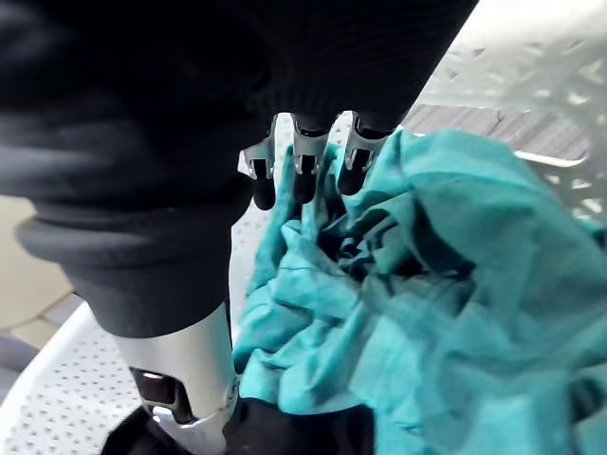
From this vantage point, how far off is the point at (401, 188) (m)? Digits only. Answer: 0.17
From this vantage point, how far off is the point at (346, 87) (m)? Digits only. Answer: 0.06
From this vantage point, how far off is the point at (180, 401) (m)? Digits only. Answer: 0.07
